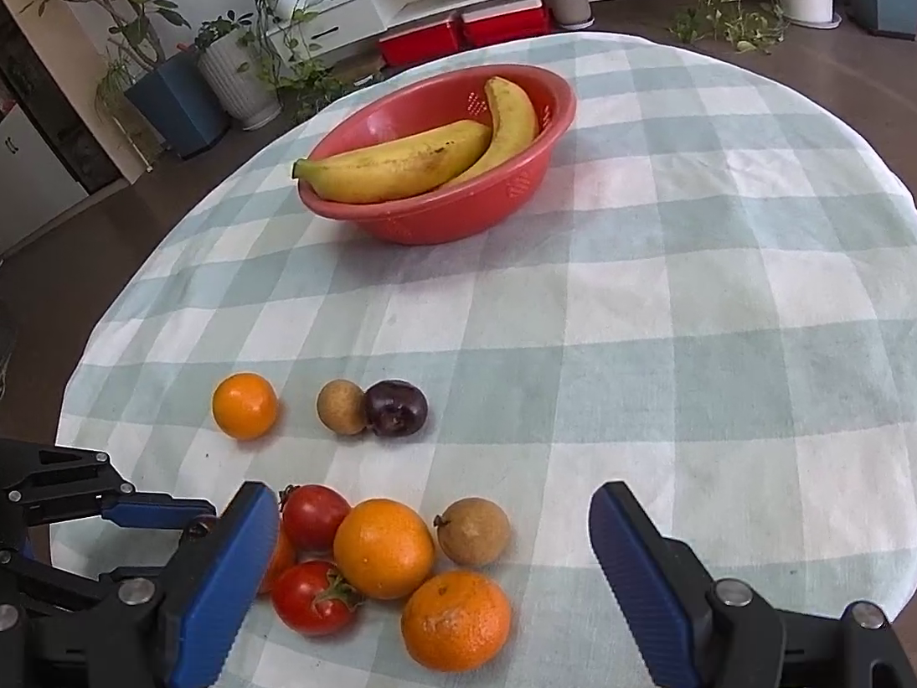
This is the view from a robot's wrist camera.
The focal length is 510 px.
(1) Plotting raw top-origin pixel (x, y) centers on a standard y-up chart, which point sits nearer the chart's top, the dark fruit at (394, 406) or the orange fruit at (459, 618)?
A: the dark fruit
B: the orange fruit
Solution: B
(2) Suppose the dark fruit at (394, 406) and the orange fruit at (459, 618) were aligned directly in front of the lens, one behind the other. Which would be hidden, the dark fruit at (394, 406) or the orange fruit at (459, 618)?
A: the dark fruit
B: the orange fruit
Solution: A
